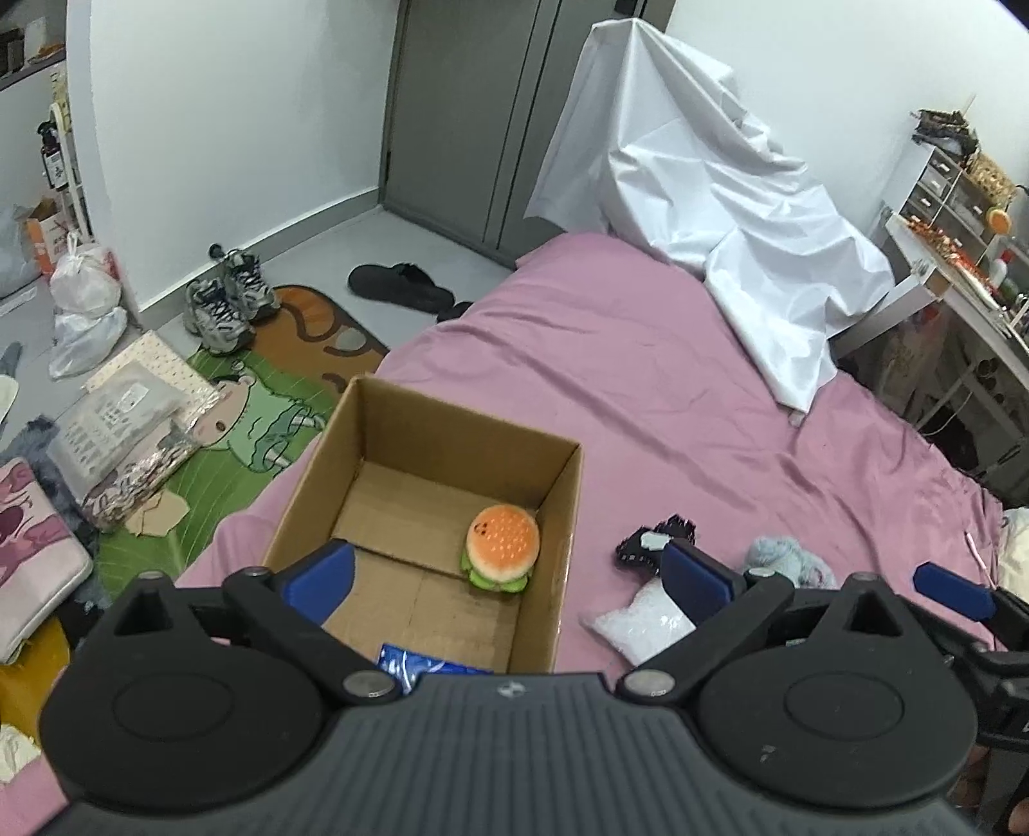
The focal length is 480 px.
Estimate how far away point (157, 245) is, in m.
0.86
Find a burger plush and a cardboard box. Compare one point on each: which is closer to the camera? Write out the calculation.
Burger plush: at (503, 545), depth ≈ 30.1 cm
Cardboard box: at (444, 508), depth ≈ 34.4 cm
Comparison: 30.1 < 34.4
Closer to the camera: burger plush
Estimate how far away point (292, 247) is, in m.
1.26
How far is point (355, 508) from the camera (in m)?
0.33
